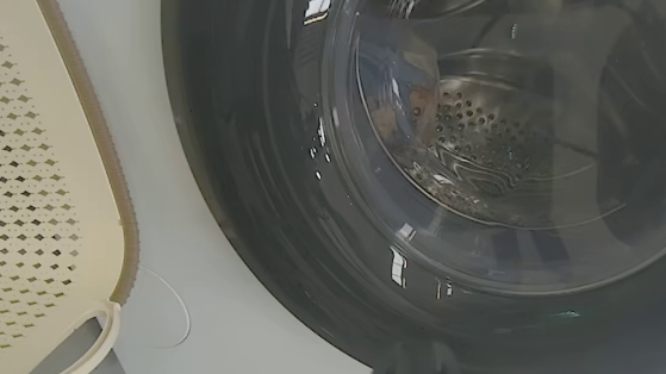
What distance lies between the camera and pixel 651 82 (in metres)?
0.38

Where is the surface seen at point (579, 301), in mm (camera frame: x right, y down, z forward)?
(186, 86, 416)

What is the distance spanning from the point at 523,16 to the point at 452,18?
0.159 ft

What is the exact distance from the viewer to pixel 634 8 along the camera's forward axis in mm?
367

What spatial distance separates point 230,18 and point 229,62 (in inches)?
1.10

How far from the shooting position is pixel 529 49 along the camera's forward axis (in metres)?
0.40

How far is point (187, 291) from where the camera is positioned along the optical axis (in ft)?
1.75

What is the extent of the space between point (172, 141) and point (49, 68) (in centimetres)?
9.1

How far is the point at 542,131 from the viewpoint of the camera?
416 mm

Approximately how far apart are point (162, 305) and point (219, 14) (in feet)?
0.90

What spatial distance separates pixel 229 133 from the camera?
1.390ft

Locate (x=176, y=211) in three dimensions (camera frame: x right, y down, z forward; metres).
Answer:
(-0.122, 0.021, 0.497)

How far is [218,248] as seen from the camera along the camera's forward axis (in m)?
0.50

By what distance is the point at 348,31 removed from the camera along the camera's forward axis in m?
0.41

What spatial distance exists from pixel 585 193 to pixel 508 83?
99 mm

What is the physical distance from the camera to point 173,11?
41.3 cm

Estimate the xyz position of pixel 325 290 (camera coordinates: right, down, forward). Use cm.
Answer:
(-0.4, 7.5, 42.8)

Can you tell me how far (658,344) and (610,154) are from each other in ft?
0.47
